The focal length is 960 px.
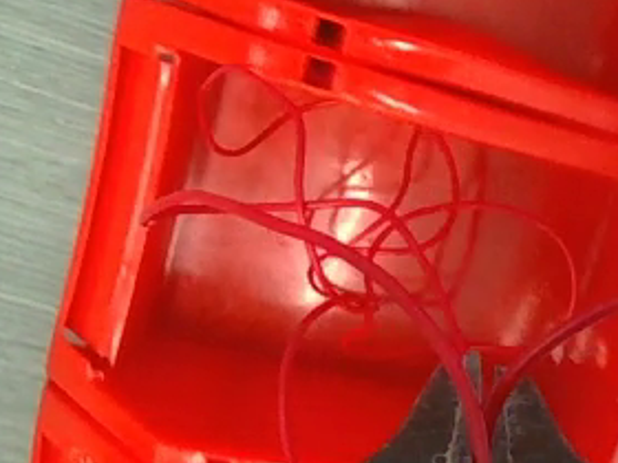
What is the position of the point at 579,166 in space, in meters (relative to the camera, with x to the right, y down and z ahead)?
(0.072, -0.018, 0.247)

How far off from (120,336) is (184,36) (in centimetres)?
9.1

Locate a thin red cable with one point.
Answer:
(411, 283)

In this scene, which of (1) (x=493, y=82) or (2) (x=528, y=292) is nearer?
(1) (x=493, y=82)

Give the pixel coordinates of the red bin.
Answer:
(226, 12)

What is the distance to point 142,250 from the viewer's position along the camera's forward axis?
0.29 metres

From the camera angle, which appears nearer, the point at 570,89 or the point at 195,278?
the point at 570,89

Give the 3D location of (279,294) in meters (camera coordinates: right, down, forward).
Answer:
(-0.009, 0.022, 0.338)

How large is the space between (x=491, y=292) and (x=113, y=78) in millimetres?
143

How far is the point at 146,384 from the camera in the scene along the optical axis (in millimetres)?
299

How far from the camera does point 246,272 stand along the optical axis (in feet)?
1.11

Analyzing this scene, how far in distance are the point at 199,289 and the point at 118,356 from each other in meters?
0.05

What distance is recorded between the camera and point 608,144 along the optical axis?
246mm

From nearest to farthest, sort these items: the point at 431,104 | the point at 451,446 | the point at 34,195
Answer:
the point at 451,446 → the point at 431,104 → the point at 34,195

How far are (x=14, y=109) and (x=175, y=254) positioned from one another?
0.07 metres

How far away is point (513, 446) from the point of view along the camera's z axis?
0.10 m

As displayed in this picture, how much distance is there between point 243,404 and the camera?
0.30m

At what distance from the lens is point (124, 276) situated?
0.964ft

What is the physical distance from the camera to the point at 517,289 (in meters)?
0.33
